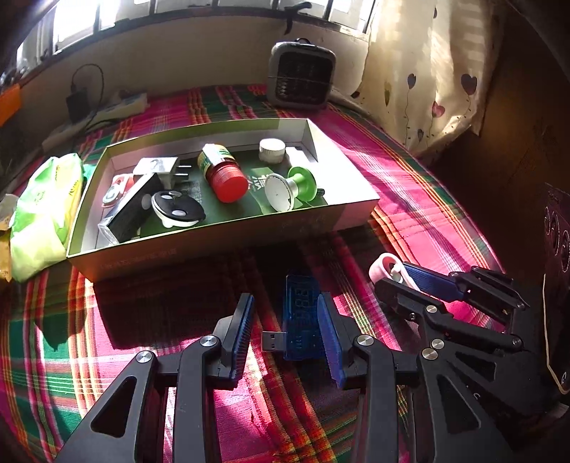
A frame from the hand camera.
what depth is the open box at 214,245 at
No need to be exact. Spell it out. Fourteen centimetres
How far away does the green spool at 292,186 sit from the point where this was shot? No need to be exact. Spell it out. Seventeen centimetres
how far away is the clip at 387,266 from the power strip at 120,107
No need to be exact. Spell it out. Forty-nine centimetres
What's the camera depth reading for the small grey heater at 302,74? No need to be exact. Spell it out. Thirty centimetres
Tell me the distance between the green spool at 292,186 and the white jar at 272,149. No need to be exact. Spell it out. Seven centimetres
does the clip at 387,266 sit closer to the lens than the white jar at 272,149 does Yes
